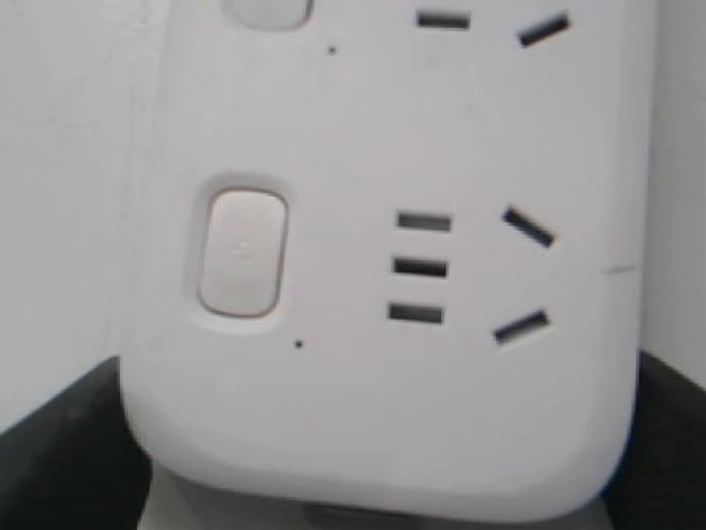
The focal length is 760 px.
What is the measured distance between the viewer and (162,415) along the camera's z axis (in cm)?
9.9

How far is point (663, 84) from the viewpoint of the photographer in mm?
135

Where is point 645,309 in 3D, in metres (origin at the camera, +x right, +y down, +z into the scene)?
(0.050, 0.008, 0.131)

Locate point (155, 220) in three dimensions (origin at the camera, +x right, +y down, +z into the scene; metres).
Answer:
(-0.026, -0.006, 0.102)

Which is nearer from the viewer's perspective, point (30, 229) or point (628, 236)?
point (628, 236)

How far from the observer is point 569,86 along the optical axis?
0.099 m

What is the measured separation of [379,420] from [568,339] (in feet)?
0.083

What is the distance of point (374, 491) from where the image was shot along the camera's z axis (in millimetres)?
95

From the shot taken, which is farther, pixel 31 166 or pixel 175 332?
pixel 31 166

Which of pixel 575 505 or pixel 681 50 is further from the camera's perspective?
pixel 681 50

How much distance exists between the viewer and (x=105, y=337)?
139mm

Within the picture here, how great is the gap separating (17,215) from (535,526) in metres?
0.106

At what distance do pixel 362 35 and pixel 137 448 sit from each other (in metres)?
0.060

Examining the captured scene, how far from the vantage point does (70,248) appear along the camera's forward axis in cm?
14.1

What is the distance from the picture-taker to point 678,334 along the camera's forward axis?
13.0 cm

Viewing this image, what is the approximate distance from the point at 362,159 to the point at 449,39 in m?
0.020

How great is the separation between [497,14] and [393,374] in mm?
49

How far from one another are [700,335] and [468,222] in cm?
5.8

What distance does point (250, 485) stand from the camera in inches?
3.85

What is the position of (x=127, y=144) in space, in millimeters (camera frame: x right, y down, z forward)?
(-42, -22, 142)

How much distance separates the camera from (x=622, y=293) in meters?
0.096
